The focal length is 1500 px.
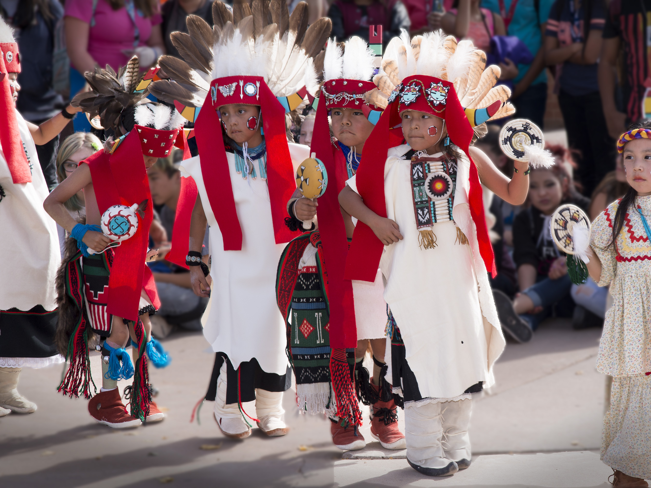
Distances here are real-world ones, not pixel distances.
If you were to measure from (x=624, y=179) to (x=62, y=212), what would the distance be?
472cm

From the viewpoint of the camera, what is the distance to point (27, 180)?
7907mm

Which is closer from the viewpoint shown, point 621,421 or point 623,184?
point 621,421

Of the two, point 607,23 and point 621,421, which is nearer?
point 621,421

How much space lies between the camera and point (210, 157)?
23.1 feet

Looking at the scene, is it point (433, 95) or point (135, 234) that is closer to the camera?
point (433, 95)

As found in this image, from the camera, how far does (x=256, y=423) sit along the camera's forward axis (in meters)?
7.44

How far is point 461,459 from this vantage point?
644 centimetres

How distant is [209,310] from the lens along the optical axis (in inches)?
292

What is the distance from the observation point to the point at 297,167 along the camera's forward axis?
6915 mm

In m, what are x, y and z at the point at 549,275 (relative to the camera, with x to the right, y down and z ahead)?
(1.68, 0.24, 11.26)

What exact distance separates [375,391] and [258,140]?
1.33 metres

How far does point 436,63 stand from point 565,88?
23.2 ft

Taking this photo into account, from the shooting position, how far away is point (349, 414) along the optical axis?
6.53 m

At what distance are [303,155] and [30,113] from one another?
5.25 metres

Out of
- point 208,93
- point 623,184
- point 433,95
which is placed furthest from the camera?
point 623,184

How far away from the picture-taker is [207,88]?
290 inches

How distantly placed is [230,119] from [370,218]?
1098mm

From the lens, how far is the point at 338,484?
20.8 ft

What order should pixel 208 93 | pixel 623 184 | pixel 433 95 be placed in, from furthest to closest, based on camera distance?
1. pixel 623 184
2. pixel 208 93
3. pixel 433 95

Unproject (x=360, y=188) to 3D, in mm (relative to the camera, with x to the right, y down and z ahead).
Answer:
(149, -236, 6374)

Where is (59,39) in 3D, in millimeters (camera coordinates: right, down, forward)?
(-2159, -1662, 12215)

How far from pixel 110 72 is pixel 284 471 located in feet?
7.59
